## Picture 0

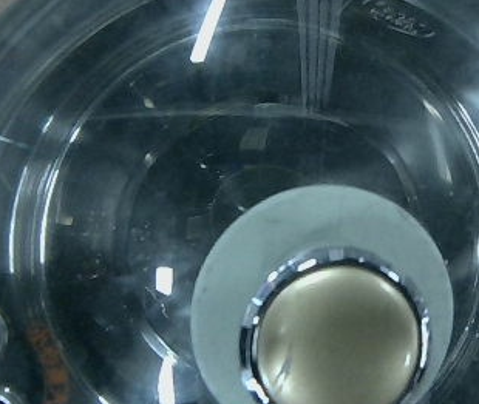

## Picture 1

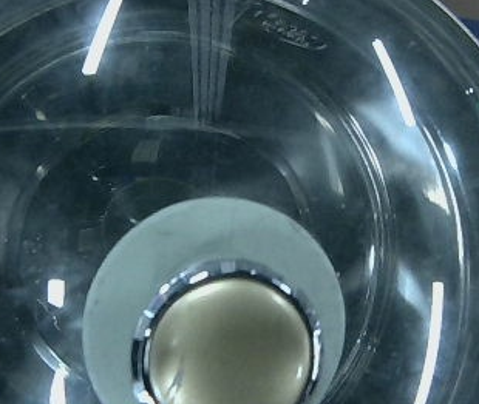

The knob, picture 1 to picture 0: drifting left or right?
Right
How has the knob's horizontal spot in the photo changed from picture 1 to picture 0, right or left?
Right
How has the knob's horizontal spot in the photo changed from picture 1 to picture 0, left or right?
Right
